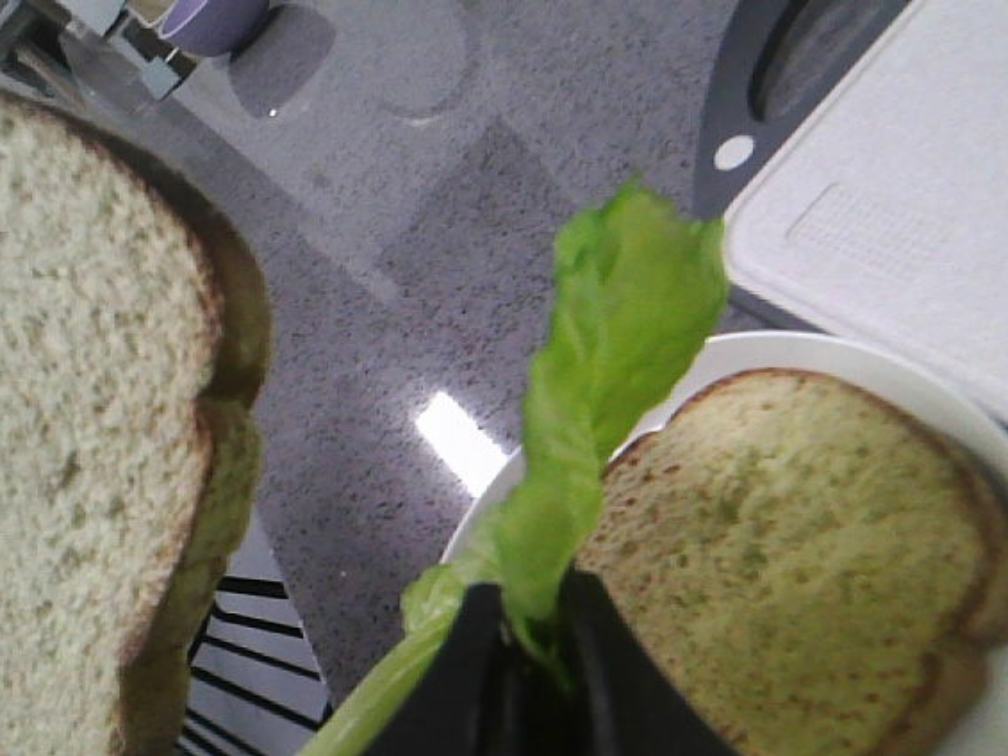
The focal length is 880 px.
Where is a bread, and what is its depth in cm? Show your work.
Location: (809, 557)
Opposite edges: (665, 427), (966, 709)
Size in the image = sqrt((966 - 665)^2 + (709 - 427)^2) = 412 px
Actual size ≈ 10.0 cm
Distance from the camera = focal length * actual size / size in the image = 880 * 10.0 / 412 = 21.4 cm
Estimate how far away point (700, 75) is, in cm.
37.6
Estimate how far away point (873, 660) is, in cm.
18.4
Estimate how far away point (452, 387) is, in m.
0.37
